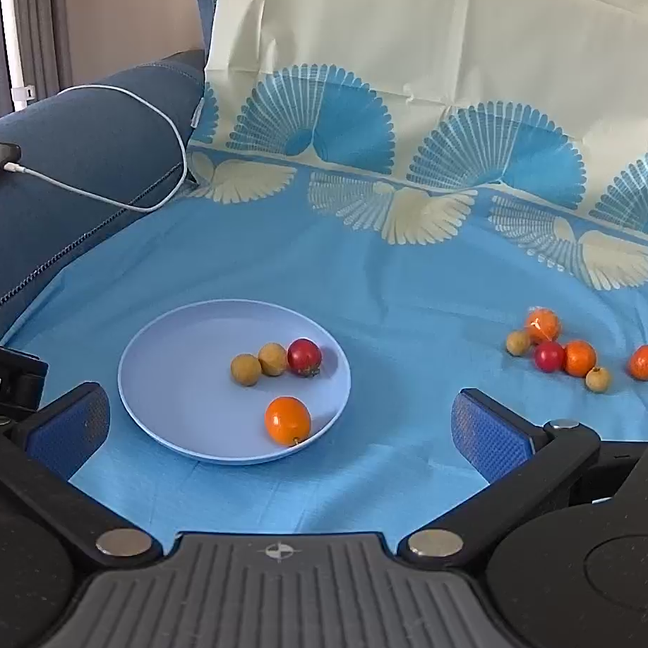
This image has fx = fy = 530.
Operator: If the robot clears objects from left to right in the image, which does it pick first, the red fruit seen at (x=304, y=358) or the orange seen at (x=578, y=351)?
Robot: the red fruit
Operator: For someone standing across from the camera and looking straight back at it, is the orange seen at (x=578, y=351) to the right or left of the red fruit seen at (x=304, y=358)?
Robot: left
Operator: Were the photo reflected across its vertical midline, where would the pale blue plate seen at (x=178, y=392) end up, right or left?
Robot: right
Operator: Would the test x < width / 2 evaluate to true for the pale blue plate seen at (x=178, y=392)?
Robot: yes
